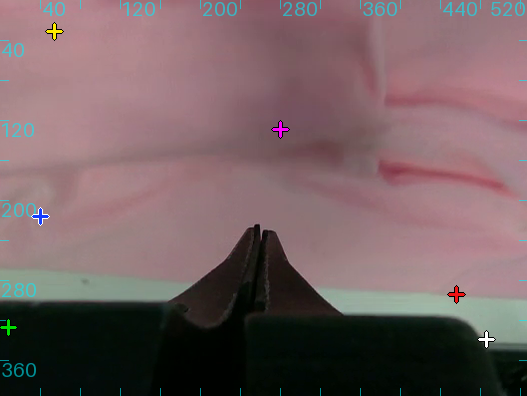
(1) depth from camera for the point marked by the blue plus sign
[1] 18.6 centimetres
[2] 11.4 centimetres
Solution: 1
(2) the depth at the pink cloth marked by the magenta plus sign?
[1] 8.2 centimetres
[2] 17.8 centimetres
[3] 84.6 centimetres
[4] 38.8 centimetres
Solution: 2
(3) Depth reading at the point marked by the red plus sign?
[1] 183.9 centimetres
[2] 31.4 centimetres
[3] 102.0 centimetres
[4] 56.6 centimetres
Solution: 2
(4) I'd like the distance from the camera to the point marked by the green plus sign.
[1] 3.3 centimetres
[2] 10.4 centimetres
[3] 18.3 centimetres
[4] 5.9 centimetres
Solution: 1
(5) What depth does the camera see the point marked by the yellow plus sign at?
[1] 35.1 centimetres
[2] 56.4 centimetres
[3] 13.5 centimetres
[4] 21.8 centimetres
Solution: 3
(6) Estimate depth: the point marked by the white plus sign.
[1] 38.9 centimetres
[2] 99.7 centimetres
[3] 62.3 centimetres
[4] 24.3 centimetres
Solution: 1
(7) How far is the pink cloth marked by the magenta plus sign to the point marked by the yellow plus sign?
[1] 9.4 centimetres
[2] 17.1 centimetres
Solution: 1
